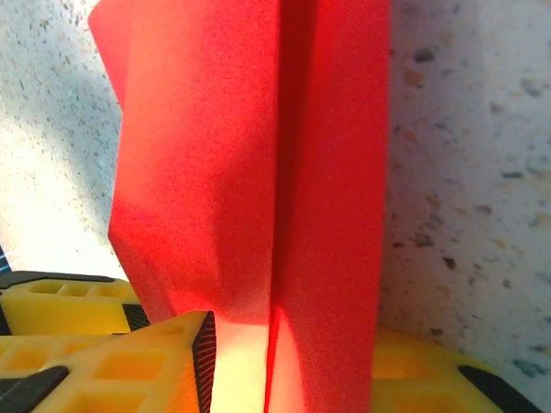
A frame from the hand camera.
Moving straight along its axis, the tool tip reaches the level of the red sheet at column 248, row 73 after 9 millimeters.
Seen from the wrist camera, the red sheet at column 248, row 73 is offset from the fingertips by 3 millimeters to the left.
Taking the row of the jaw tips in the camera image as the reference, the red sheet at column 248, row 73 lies above it.
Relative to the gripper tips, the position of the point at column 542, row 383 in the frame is lower.
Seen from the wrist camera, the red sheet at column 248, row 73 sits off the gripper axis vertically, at 61 millimeters up.
